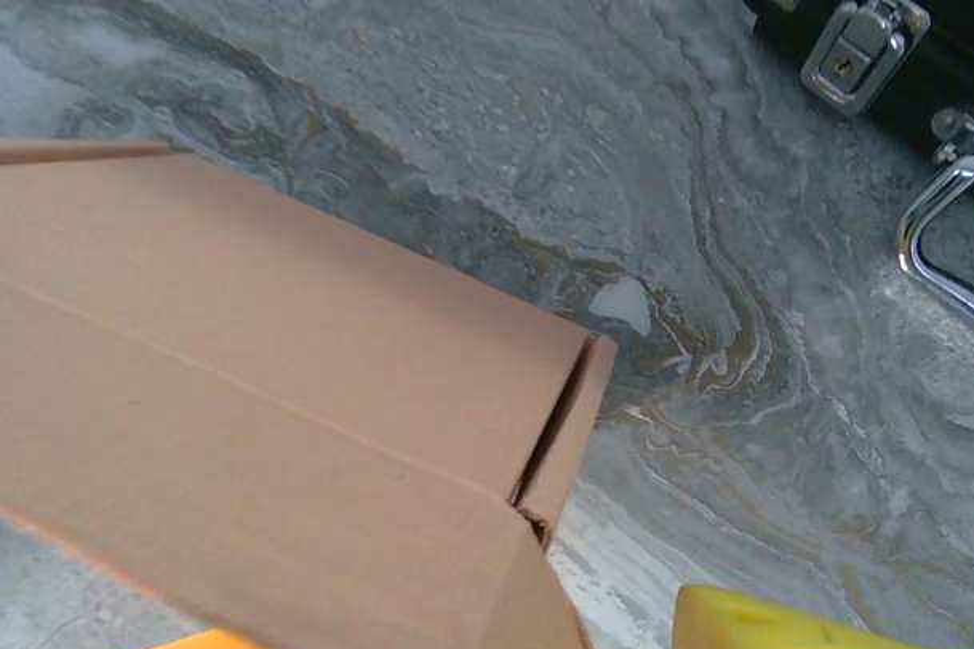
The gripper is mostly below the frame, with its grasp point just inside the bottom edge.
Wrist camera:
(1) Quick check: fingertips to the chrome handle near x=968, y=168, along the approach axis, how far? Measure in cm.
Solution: 12.8cm.
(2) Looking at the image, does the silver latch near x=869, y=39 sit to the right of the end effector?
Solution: Yep.
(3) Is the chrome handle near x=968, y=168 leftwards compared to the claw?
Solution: Nope.
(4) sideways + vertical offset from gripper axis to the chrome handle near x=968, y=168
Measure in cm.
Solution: Right 13.8cm; up 5.1cm.
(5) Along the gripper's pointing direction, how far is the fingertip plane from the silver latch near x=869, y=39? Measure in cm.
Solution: 14.6cm.
